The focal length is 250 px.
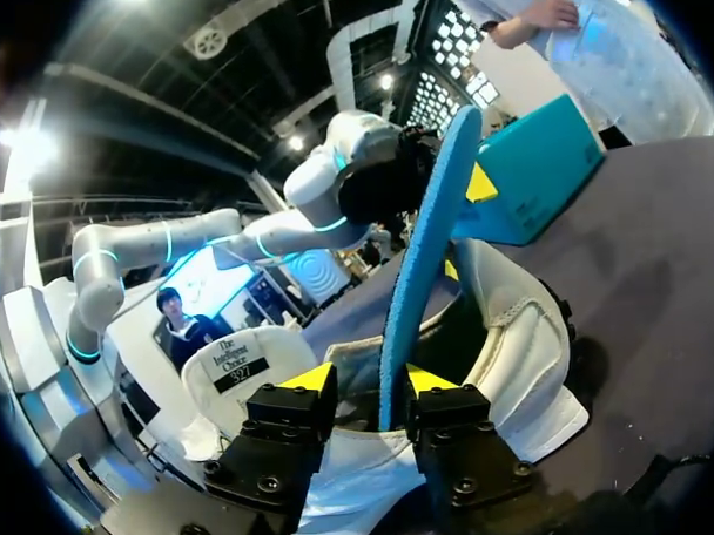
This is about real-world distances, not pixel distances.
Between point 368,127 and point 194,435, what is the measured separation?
8.443ft

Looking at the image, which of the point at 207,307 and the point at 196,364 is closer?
the point at 196,364

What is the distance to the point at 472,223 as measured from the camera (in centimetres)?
38.9

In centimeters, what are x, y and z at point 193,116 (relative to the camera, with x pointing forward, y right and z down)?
(354.0, -340.6, -310.6)

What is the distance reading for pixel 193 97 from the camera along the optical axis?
10.245 ft

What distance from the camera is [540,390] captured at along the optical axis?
83 mm

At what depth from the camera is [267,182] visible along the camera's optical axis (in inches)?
253.55

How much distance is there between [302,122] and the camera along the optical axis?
6.059m

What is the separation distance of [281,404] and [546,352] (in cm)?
11.7

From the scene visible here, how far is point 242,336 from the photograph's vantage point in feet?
0.474

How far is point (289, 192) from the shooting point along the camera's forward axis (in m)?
0.366

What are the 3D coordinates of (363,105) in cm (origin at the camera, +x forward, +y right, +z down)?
(642.5, 13.3, -500.4)

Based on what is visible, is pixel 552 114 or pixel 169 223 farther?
pixel 169 223

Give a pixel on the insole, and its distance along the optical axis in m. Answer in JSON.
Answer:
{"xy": [418, 255], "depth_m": 0.094}

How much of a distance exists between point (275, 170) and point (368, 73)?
3959mm

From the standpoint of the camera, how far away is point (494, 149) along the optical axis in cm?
25.4

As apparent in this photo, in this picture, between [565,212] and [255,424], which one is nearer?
[255,424]

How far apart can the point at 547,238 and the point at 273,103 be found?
6.536 m
